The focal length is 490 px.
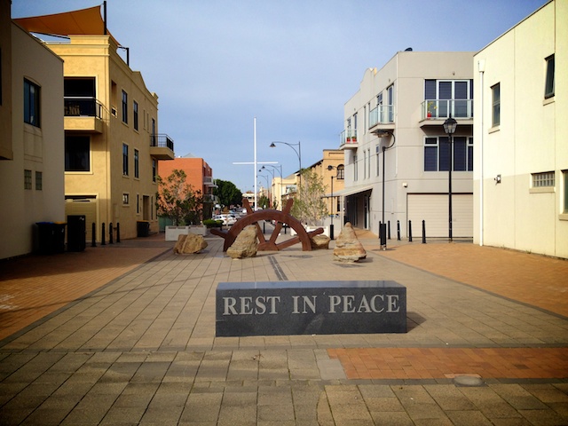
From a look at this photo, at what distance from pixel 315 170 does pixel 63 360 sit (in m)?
62.2

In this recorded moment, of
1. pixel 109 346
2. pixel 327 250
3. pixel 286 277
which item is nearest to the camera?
pixel 109 346

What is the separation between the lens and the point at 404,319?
672 centimetres

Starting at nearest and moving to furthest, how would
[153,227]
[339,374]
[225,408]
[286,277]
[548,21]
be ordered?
1. [225,408]
2. [339,374]
3. [286,277]
4. [548,21]
5. [153,227]

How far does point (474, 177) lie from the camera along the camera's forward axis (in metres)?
21.5

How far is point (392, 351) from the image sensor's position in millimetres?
5930

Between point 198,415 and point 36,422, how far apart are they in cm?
133

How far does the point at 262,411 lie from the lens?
429 cm

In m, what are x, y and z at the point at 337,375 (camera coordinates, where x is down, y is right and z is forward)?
(1.72, 0.57, 5.12)

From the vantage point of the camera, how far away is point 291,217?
62.1 ft

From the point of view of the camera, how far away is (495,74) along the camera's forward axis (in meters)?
19.8

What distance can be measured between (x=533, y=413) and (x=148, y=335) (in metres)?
4.72

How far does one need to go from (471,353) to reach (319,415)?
2555 millimetres

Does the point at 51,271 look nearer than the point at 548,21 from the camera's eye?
Yes

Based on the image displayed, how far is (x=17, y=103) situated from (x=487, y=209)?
60.5ft

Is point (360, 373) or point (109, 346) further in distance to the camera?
point (109, 346)

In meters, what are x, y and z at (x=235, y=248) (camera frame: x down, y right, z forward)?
(1.18, -1.62, 16.30)

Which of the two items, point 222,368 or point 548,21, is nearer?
point 222,368

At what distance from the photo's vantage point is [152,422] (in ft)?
13.4

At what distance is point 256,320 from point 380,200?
86.9 ft

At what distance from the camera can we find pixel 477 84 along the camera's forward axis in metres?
20.9

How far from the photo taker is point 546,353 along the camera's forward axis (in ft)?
19.2

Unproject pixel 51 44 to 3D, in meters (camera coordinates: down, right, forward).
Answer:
(-8.68, -12.02, 25.08)
